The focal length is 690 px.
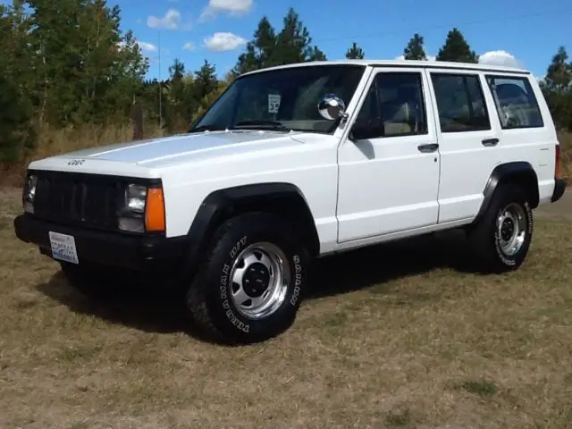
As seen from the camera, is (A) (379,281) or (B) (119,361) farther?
(A) (379,281)

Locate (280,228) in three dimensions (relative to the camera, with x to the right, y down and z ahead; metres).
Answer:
(-0.04, 0.09, 4.40)

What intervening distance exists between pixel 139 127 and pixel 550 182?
752 cm

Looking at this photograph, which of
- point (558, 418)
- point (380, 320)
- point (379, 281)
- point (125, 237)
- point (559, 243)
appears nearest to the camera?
point (558, 418)

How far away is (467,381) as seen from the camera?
3775 millimetres

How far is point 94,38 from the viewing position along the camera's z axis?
64.0ft

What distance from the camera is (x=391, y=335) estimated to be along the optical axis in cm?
452

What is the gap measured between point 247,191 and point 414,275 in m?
2.56

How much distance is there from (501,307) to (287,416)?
8.19ft

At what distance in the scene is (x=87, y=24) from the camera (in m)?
19.3

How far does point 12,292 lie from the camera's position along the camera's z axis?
216 inches

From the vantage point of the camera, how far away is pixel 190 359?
4.07 meters

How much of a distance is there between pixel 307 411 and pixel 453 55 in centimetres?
5226

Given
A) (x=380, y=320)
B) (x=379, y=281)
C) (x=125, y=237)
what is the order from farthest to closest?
(x=379, y=281) → (x=380, y=320) → (x=125, y=237)

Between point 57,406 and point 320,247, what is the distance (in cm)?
199

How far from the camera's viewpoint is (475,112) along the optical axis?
5.97 metres

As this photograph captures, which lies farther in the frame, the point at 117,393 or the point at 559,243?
the point at 559,243

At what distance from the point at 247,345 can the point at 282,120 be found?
1735 mm

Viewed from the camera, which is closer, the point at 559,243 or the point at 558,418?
the point at 558,418

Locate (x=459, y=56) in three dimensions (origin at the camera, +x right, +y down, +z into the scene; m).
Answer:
(12.90, -11.71, 51.44)

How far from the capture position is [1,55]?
14.5 meters

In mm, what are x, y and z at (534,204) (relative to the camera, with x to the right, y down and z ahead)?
(2335, -96, 6500)

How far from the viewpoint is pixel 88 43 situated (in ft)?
63.7
